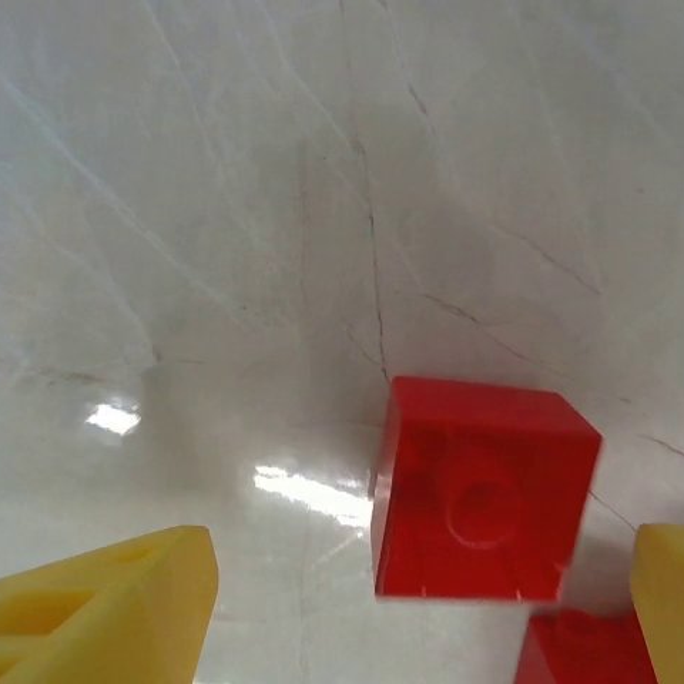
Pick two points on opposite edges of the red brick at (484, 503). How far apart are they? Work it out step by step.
Actual span ≈ 3.6 cm
Edge pixels: (475, 597), (496, 385)
Span in the image = √((496 − 475)² + (597 − 385)²) = 213 px
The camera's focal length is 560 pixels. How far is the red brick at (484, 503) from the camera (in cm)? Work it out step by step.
Distance from the camera = focal length × actual span / span in the image = 560 × 3.6 / 213 = 9.5 cm
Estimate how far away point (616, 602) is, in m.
0.125
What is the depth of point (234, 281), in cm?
9.6
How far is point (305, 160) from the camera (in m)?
0.092
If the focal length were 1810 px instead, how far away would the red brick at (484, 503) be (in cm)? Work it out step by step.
Distance from the camera = focal length × actual span / span in the image = 1810 × 3.6 / 213 = 30.6 cm
